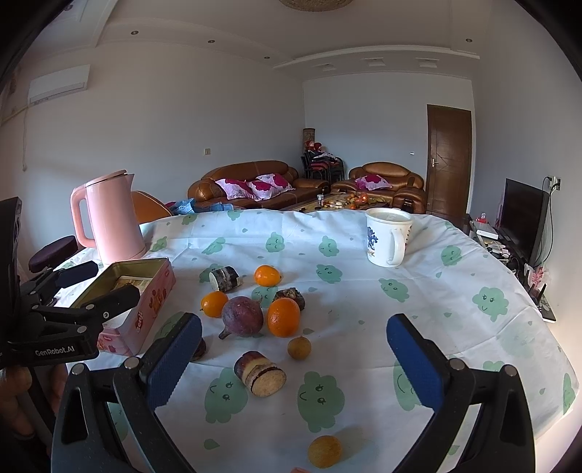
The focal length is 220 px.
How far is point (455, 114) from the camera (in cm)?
265.6
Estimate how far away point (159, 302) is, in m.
0.30
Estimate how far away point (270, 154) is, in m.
3.77
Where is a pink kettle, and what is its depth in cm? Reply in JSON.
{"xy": [118, 235], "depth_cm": 41.7}
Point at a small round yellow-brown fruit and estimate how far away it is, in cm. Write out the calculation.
Location: (300, 347)
Edges: (287, 348), (311, 348)
Span in the image = 311 - 287 = 24 px
Actual span ≈ 2.5 cm
Depth = focal length · actual span / span in the image = 220 · 2.5 / 24 = 22.9 cm
